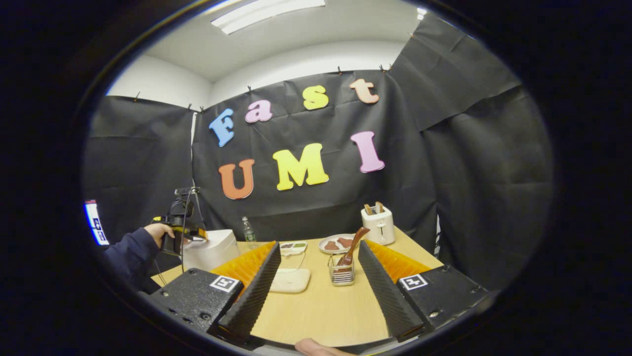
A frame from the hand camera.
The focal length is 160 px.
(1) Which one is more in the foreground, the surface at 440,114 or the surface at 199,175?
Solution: The surface at 440,114
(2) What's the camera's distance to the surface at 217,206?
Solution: 107.9 cm
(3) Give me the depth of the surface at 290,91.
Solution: 112.0 cm
